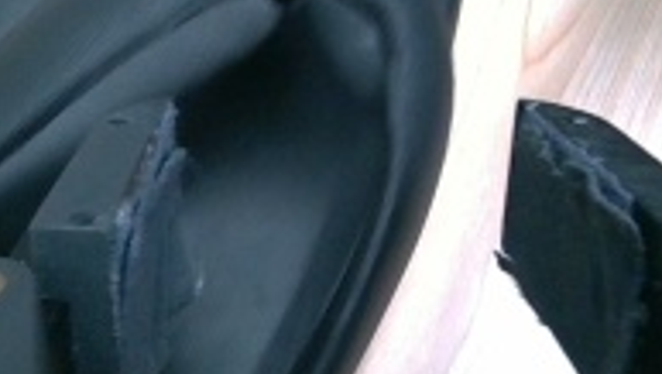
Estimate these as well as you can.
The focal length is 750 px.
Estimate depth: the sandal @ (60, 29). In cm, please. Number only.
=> 10.3
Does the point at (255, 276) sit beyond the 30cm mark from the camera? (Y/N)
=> N
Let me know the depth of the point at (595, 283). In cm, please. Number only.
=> 8.7
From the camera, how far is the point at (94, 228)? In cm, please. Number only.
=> 7.2
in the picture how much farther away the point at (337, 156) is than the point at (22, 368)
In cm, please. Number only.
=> 10.5
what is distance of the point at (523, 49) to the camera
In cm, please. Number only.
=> 20.5
